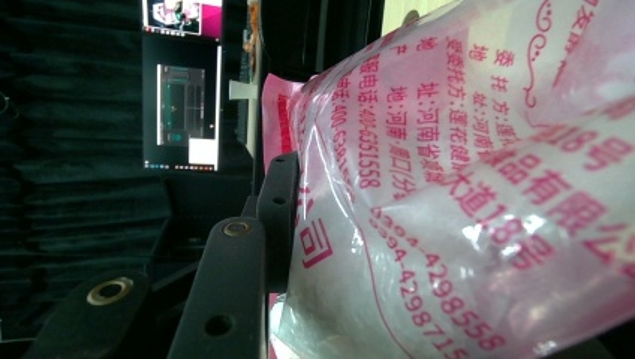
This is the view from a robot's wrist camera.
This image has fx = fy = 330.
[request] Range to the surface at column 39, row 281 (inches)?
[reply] It's roughly 66.3 inches from the lens.
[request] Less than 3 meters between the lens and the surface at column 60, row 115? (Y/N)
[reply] Y
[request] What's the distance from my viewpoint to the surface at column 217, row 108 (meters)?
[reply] I'd say 1.517 meters.
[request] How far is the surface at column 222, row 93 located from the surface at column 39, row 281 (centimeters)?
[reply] Roughly 138.6 centimeters.
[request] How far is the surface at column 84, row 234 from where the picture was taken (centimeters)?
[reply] Roughly 169.3 centimeters.
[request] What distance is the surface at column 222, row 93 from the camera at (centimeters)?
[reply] Around 151.4 centimeters.
